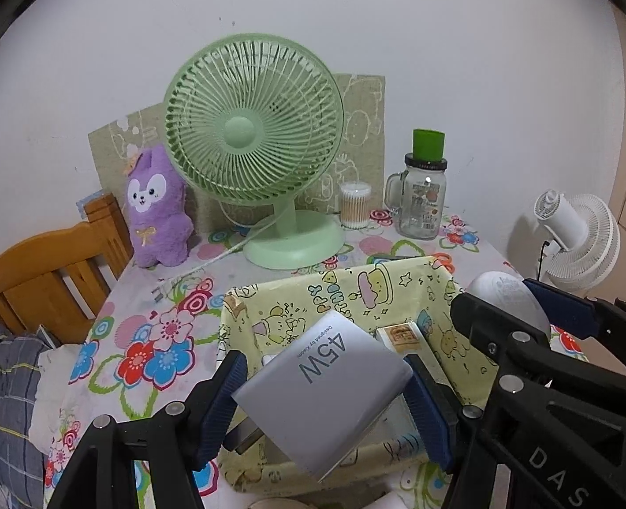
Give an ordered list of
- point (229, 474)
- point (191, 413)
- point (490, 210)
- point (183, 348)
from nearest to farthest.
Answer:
point (191, 413)
point (229, 474)
point (183, 348)
point (490, 210)

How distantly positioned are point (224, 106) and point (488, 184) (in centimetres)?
62.1

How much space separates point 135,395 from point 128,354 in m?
0.071

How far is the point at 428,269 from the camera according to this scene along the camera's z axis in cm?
24.1

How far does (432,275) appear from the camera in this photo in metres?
0.237

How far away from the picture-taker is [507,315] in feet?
0.269

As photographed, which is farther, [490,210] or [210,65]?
[490,210]

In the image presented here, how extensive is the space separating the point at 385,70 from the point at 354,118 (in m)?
0.120

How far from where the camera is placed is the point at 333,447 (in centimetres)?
7.1

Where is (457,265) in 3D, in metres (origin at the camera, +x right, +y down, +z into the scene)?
(0.226, 0.012, 0.384)

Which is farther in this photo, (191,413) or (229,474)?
(229,474)

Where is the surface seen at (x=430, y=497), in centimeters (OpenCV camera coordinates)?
(9.3, 18.9, 13.4)

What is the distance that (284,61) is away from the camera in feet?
0.740

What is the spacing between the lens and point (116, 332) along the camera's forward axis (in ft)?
1.026

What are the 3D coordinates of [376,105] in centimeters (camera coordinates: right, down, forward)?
(11.7, -28.8, 45.4)

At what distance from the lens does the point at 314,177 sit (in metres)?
0.324

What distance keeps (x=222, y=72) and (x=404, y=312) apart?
316 millimetres

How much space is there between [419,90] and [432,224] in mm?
280

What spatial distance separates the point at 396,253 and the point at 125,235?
1.779ft

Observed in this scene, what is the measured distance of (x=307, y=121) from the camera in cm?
26.1

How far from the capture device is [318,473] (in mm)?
66

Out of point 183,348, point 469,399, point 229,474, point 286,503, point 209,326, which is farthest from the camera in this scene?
point 209,326

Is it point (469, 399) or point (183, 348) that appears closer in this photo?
point (469, 399)
